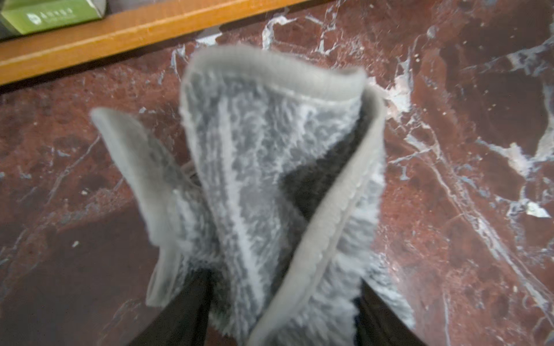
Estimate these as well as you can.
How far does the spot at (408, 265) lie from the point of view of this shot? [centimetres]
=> Somewhere near 11.6 cm.
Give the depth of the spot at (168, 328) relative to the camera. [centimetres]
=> Approximately 6.2 cm.
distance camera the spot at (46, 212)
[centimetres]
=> Estimated at 10.4 cm.
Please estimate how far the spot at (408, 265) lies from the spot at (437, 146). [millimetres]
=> Estimated: 77 mm.
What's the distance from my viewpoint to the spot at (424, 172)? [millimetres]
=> It's roughly 128 mm from the lens.
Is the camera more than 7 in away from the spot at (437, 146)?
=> No
